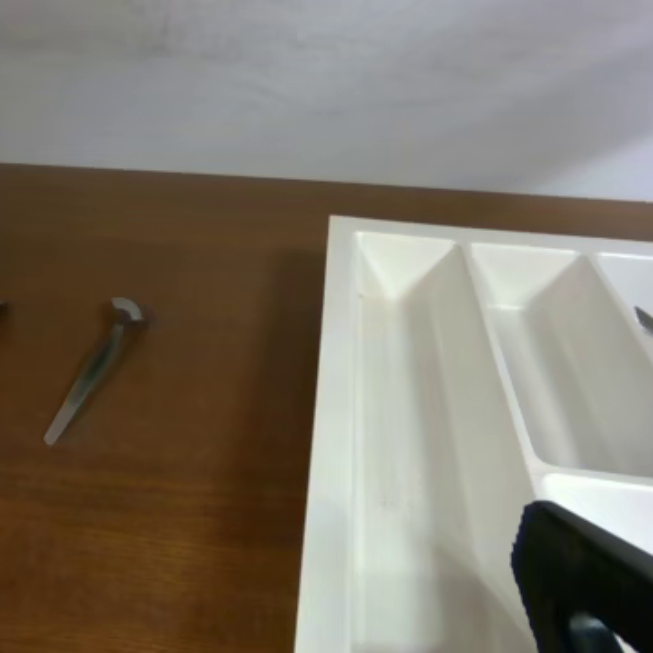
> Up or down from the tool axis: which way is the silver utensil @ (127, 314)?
Down
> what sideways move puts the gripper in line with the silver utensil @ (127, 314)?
Left: 8.0 cm
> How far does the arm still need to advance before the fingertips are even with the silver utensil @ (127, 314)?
30.3 cm
